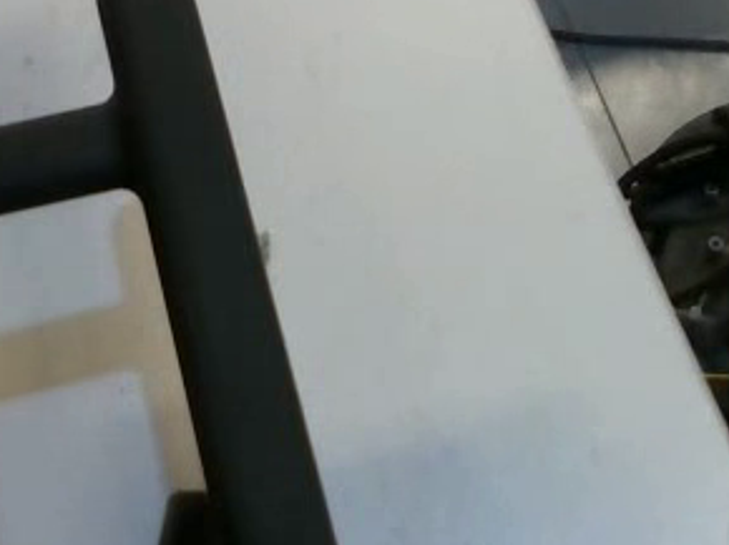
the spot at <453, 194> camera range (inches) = 11.6
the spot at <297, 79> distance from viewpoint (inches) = 12.0
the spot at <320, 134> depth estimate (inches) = 11.8
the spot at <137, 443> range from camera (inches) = 10.8
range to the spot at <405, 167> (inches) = 11.7
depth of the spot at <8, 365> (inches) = 11.0
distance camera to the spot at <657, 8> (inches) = 38.5
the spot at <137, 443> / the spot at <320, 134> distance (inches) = 2.8
